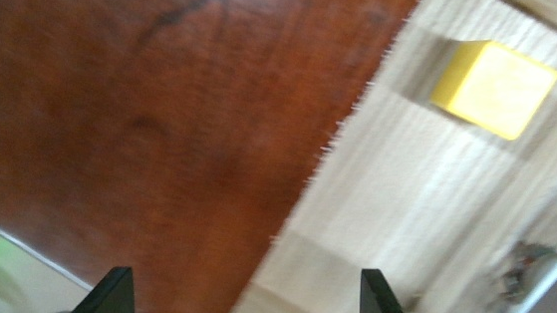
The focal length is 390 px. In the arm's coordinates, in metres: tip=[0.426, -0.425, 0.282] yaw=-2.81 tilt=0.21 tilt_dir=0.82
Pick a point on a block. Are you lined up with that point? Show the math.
Block: pixel (492, 86)
Spot straight below the gripper: (277, 220)
Gap right in the image ~ 0.131 m
Gap up in the image ~ 0.079 m
Image right, in the arm's axes = (cos(yaw), sin(yaw)) = (cos(-2.81), sin(-2.81)) = (-0.946, -0.326)
Image up, in the arm's axes = (-sin(yaw), cos(yaw)) = (0.326, -0.946)
Move = gap right * image right + gap up * image up = 0.131 * (-0.946, -0.326) + 0.079 * (0.326, -0.946) = (-0.098, -0.117) m
New position = tip + move = (0.426, -0.425) + (-0.098, -0.117) = (0.328, -0.542) m
Distance to move = sqrt((-0.098)**2 + (-0.117)**2) = 0.153 m
Lined up (within 0.02 m)? 0.153 >= 0.02, so no
